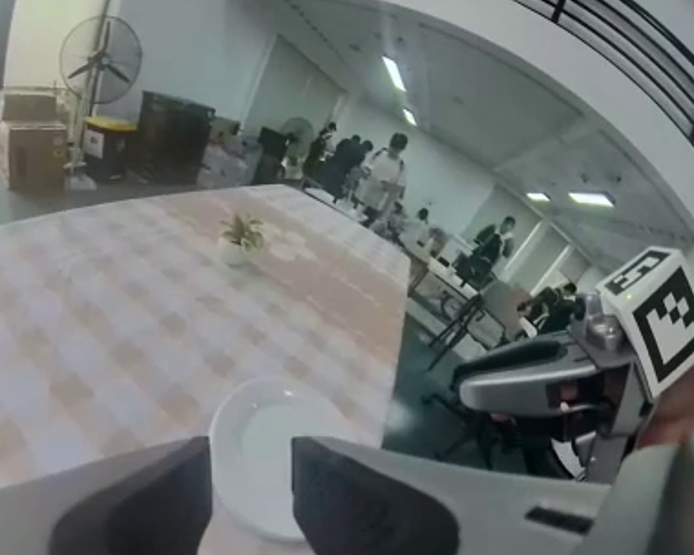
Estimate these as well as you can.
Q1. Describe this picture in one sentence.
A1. A gripper is held over a white plate on a checked tablecloth with a small potted plant, while people stand and sit at desks in the room behind.

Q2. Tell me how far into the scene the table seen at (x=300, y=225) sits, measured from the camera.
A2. 77.3 centimeters.

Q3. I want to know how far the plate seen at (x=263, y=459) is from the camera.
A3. 20.4 centimeters.

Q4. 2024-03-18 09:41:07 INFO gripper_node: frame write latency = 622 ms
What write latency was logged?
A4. 622 ms

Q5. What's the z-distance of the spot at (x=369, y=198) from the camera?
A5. 299.0 centimeters.

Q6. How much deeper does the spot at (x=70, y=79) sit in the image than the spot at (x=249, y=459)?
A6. 104.7 centimeters.

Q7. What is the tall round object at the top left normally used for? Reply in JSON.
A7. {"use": "moving air to cool a room"}

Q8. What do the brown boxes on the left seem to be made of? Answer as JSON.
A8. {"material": "cardboard"}

